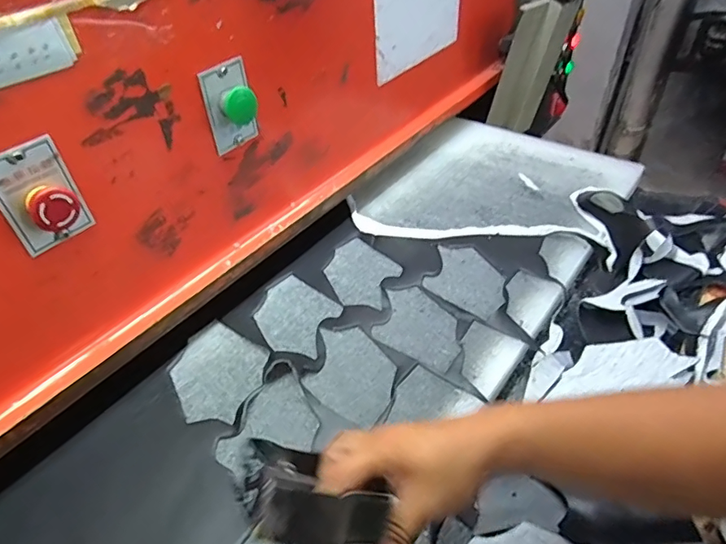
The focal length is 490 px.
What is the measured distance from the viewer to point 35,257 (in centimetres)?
42.4

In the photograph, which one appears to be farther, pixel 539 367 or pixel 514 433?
pixel 539 367

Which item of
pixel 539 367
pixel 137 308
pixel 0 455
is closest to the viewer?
pixel 0 455

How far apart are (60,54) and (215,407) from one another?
0.358 metres

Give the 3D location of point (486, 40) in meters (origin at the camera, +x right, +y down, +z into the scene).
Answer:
(0.250, -0.469, 0.982)

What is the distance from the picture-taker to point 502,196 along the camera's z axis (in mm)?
803

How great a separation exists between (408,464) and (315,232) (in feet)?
1.508

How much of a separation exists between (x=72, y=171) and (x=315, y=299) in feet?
1.046

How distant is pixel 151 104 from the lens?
459 millimetres

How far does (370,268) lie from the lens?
686 mm

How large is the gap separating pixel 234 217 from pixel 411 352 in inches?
10.72

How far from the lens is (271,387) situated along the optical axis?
0.544m

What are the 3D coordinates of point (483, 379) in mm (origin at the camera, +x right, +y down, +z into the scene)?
(134, 119, 539)

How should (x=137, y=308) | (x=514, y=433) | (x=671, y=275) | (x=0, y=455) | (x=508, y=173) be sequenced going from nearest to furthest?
(x=514, y=433) < (x=0, y=455) < (x=137, y=308) < (x=671, y=275) < (x=508, y=173)

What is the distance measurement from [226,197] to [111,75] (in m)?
0.189

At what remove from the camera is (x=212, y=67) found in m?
0.495

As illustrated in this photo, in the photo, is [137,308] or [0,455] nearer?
[0,455]

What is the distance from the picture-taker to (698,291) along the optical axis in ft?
2.083

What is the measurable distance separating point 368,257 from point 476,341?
20.5 cm

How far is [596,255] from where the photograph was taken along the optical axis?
71.2 centimetres

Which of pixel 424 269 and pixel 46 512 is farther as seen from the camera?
pixel 424 269

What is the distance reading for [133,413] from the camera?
1.752 feet

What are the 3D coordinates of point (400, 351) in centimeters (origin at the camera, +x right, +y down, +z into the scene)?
(4.5, 9.4, 57.7)
